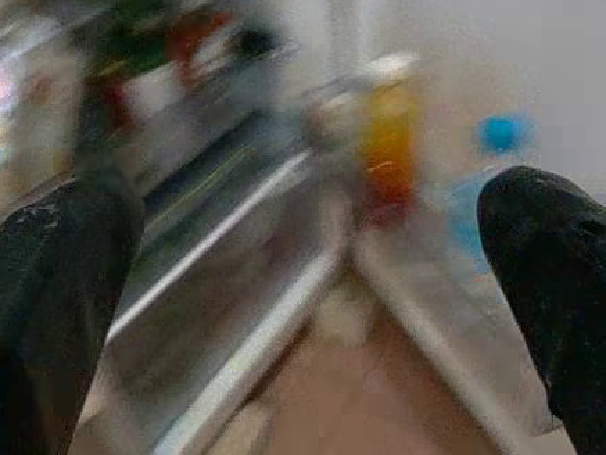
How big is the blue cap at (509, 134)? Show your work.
Physical span ~ 3.3 cm
Opposite edges: (479, 134), (529, 134)
Span in pixels = 529 - 479 = 50 px
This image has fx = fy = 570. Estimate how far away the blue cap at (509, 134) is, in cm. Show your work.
Distance = focal length * physical span / span in pixels = 570 * 3.3 / 50 = 37.6 cm
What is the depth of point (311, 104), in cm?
72.7
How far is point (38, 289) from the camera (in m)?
0.064
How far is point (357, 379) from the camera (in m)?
0.936
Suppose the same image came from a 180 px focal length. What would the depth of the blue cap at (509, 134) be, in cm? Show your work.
Distance = focal length * physical span / span in pixels = 180 * 3.3 / 50 = 11.9 cm
